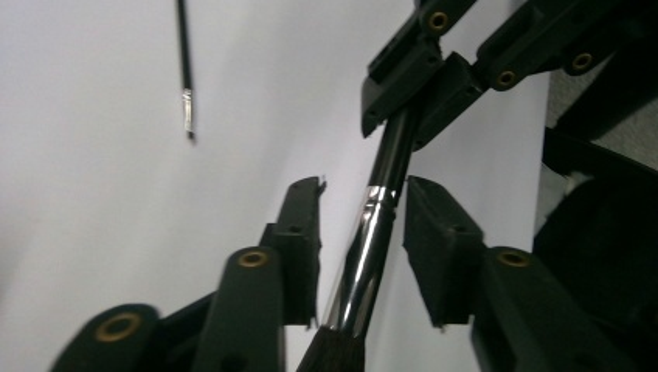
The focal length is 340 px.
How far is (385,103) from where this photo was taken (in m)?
0.121

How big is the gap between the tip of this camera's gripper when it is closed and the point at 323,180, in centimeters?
9.6

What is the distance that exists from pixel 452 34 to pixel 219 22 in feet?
0.548

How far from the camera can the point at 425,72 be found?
4.36 inches

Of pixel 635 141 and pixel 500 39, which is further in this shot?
pixel 635 141

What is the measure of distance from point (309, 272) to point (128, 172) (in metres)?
0.173

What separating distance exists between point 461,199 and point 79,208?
228mm

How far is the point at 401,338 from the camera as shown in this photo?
184 mm

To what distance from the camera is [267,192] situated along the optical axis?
0.204 meters

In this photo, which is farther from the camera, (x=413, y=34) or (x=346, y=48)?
(x=346, y=48)

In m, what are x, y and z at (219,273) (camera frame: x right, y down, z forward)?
(-0.062, 0.049, 0.189)

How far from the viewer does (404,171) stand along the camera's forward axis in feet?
0.315

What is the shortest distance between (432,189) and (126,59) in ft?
0.748

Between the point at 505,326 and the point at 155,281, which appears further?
the point at 155,281

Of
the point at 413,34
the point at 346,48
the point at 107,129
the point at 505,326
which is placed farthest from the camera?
the point at 346,48

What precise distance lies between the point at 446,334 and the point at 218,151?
171 millimetres

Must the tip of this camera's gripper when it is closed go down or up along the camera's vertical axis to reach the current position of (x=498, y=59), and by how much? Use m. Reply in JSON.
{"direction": "up", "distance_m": 0.051}

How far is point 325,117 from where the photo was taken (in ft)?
0.722

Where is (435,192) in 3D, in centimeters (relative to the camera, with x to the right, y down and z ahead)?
(2.9, 0.2, 9.2)

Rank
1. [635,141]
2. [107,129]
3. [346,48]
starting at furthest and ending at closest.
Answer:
1. [635,141]
2. [346,48]
3. [107,129]

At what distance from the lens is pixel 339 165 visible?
0.211 m

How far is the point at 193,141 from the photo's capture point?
0.210 meters

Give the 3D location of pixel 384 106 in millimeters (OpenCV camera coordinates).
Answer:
(20, -29, 122)

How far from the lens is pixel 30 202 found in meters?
0.194

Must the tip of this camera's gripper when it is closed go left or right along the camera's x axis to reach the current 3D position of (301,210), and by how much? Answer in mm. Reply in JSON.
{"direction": "left", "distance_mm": 17}

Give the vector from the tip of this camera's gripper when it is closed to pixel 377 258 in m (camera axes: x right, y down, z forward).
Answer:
(0.003, 0.011, -0.026)

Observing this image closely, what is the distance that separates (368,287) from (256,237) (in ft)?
0.398
